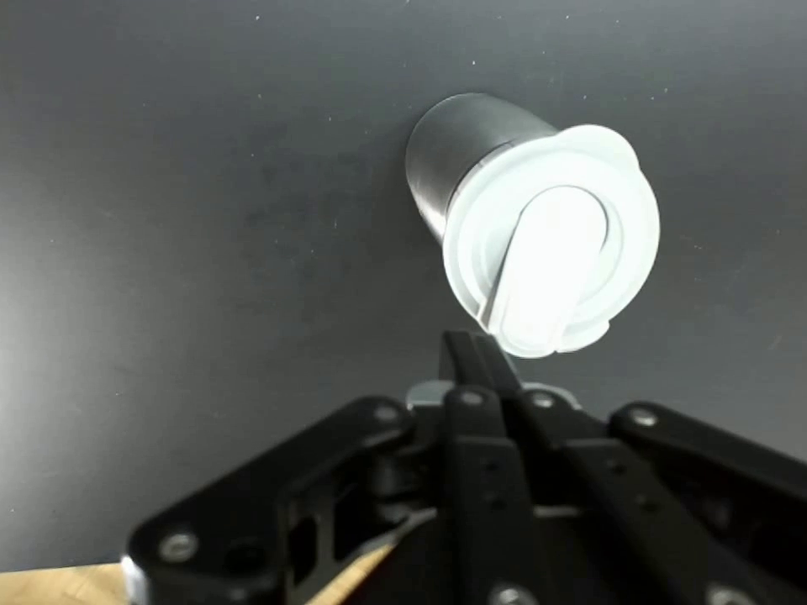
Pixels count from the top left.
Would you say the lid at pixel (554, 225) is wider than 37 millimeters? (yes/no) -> Yes
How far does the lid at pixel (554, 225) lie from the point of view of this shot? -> 245 millimeters
